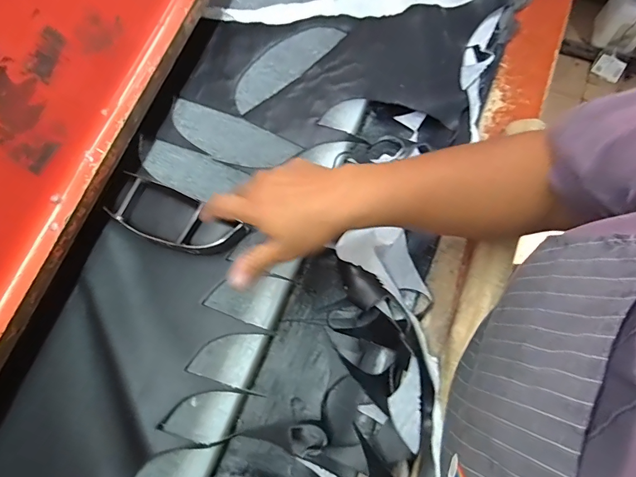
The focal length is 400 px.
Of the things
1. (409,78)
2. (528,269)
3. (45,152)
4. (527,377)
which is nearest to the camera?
(527,377)

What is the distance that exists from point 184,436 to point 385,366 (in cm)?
22.2

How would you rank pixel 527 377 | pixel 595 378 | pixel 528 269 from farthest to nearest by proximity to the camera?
pixel 528 269, pixel 527 377, pixel 595 378

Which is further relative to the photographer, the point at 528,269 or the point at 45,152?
the point at 45,152

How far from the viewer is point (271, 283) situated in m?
0.450

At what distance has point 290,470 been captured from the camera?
0.424 m

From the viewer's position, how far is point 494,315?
0.939ft

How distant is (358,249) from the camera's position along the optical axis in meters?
0.452

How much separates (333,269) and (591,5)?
192.0 centimetres

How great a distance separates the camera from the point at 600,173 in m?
0.279

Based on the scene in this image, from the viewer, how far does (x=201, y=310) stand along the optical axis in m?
0.444

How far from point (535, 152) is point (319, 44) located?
336 millimetres

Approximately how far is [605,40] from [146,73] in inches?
76.14

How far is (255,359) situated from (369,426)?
13.9 cm

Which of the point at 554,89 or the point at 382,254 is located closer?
the point at 382,254

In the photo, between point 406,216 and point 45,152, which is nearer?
point 406,216

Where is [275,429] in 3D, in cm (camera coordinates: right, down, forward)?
(-4.8, 21.2, 44.0)

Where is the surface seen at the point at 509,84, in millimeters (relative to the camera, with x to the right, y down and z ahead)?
(257, -206, 532)

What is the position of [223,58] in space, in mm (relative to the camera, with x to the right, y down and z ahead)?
(-127, -243, 534)

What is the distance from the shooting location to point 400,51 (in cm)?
52.8

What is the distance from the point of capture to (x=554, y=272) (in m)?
0.246

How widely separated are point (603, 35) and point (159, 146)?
194.2 cm

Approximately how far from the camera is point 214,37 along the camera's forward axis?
54.6 cm
